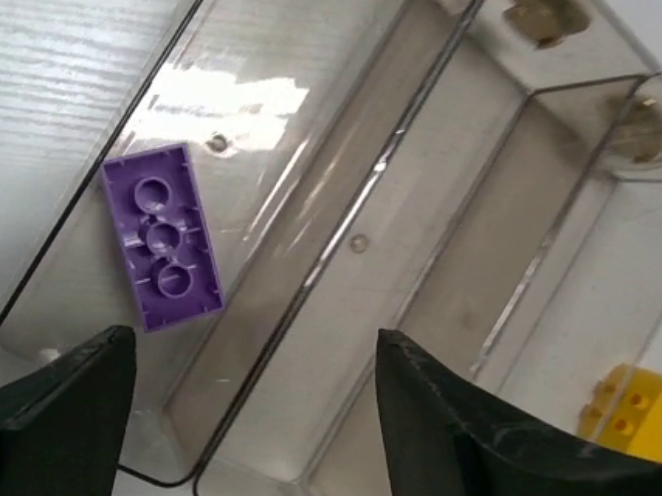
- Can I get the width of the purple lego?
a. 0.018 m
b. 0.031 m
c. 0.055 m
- b. 0.031 m
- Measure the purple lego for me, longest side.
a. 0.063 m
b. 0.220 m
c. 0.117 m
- a. 0.063 m
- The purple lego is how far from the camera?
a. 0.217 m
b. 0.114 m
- a. 0.217 m
